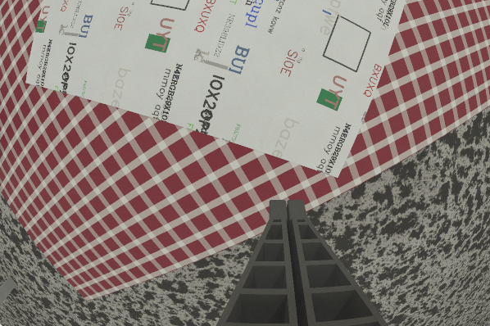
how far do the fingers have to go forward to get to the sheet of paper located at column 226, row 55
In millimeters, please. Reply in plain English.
To be level with the sheet of paper located at column 226, row 55, the gripper must still advance 58 mm.
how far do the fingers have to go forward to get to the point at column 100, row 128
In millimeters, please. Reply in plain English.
To be level with the point at column 100, row 128, the gripper must still advance 47 mm.
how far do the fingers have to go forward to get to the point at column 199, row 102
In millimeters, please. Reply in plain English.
To be level with the point at column 199, row 102, the gripper must still advance 54 mm.
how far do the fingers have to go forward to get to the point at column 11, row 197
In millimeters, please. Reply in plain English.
To be level with the point at column 11, row 197, the gripper must still advance 29 mm.
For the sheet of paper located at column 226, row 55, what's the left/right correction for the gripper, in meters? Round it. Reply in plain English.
The left/right gap between the gripper fingers and the sheet of paper located at column 226, row 55 measures 0.04 m to the left.
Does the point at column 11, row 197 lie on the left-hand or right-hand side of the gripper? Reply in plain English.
Compared with the jaws, the point at column 11, row 197 is off to the left.
